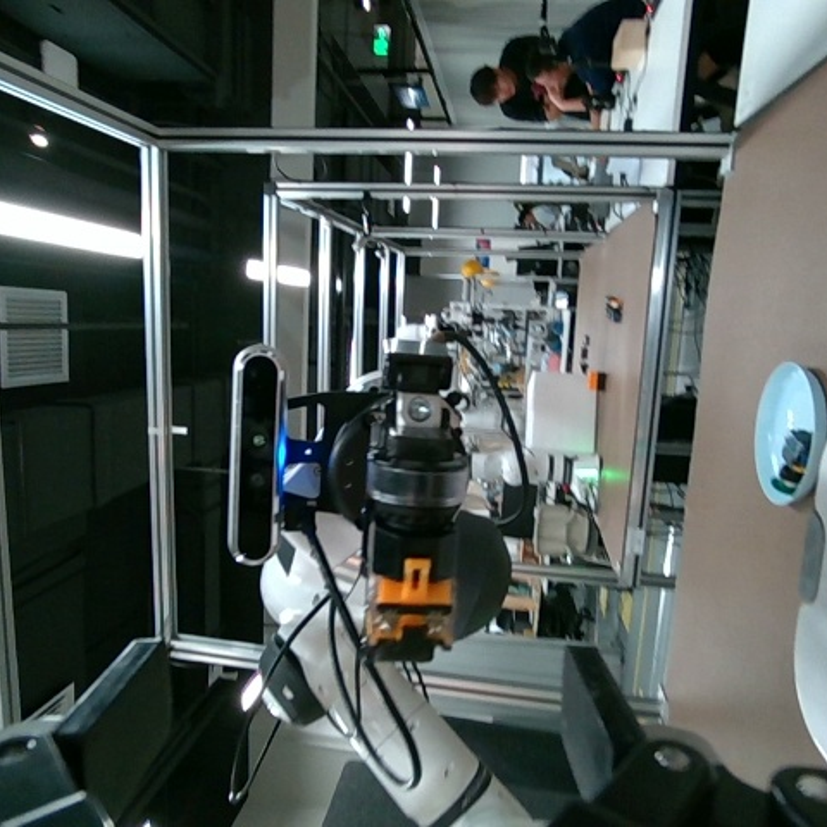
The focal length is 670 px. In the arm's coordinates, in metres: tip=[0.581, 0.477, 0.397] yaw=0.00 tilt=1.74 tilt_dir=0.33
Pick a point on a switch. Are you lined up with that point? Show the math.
Switch: pixel (412, 612)
Spot straight below the gripper: right of the picture
Offset right in the picture ≈ 0.063 m (measured parallel to the ground, though from here the point appears left of the landing spot)
Offset up in the picture ≈ 0.041 m
Picture right, in the arm's axes = (cos(yaw), sin(yaw)) = (cos(0.00), sin(0.00)) = (1.000, 0.000)
Picture up, in the arm's axes = (-sin(yaw), cos(yaw)) = (0.000, 1.000)
Move = offset right × picture right + offset up × picture up = 0.063 × (1.000, 0.000) + 0.041 × (0.000, 1.000) = (0.063, 0.041) m
Target = tip + move = (0.581, 0.477) + (0.063, 0.041) = (0.644, 0.518) m
Distance to move = √(0.063² + 0.041²) = 0.075 m
Lined up (within 0.02 m)? 0.075 ≥ 0.02, so no
